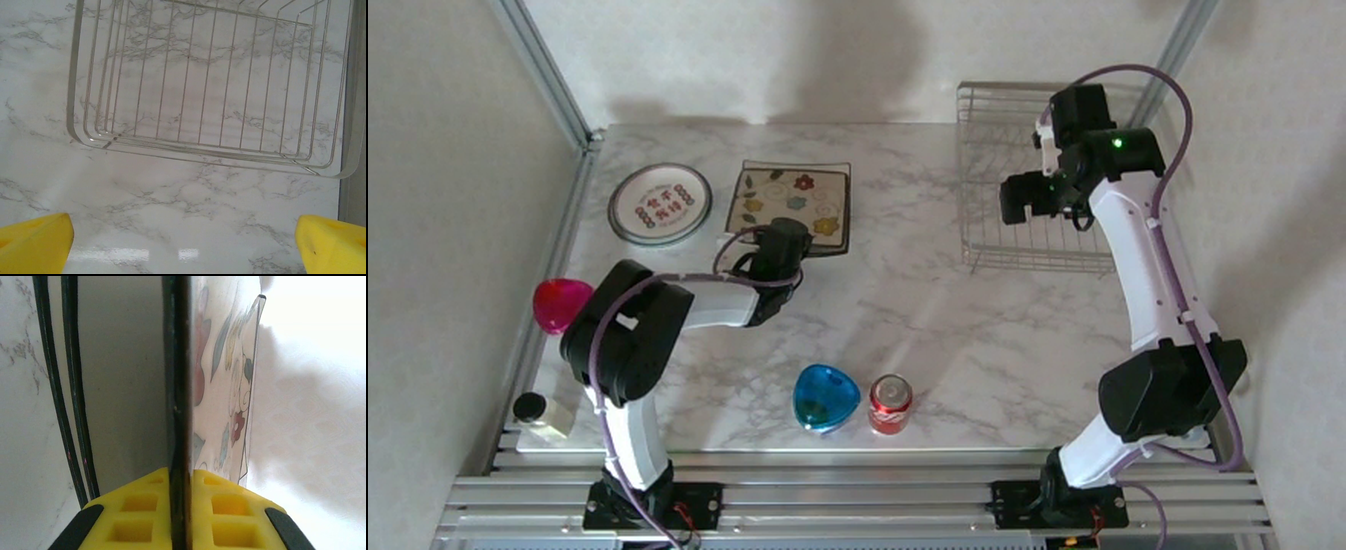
Please determine how far apart the dish rack located at 212,85 and point 184,171 are. A rough figure will do. Don't use digits.
one hundred thirty-six millimetres
Report the point-to-point distance between point 240,221 and point 100,129. A rough figure will do. Don't use digits.
two hundred fifty-four millimetres
Calculate the distance from point 256,212 to point 204,147. A rough figure will do. Don't use digits.
one hundred thirty-three millimetres
